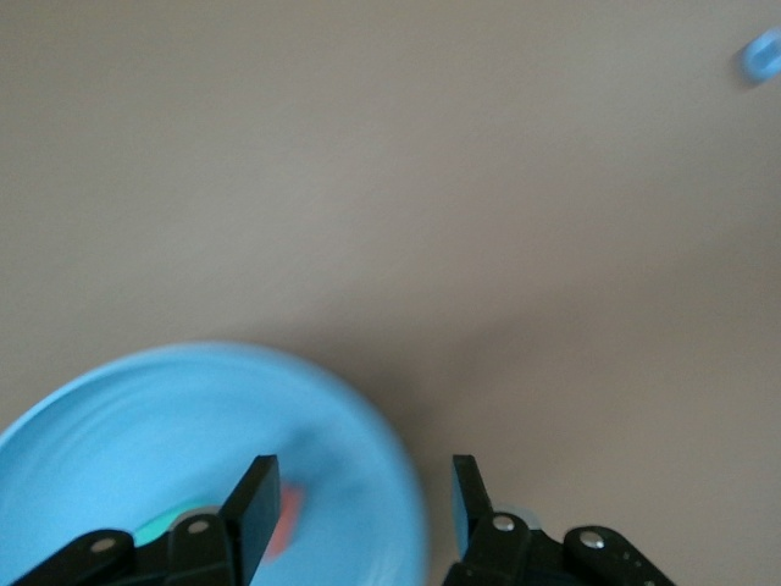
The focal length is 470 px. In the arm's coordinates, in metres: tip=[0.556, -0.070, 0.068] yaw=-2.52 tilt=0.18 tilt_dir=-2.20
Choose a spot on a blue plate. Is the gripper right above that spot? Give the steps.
Blue plate: pixel (155, 432)
Spot straight below the gripper: (351, 428)
Error right in the picture ≈ -0.090 m
Error up in the picture ≈ 0.000 m
Picture right, in the arm's axes = (cos(yaw), sin(yaw)) = (cos(-2.52), sin(-2.52)) = (-0.813, -0.582)
Picture up, in the arm's axes = (-sin(yaw), cos(yaw)) = (0.582, -0.813)
Move = error right × picture right + error up × picture up = -0.090 × (-0.813, -0.582) + 0.000 × (0.582, -0.813) = (0.073, 0.052) m
Goal = tip + move = (0.556, -0.070) + (0.073, 0.052) = (0.629, -0.018) m
Length of the move = √(0.073² + 0.052²) = 0.090 m
Lined up (within 0.02 m)? 0.090 ≥ 0.02, so no
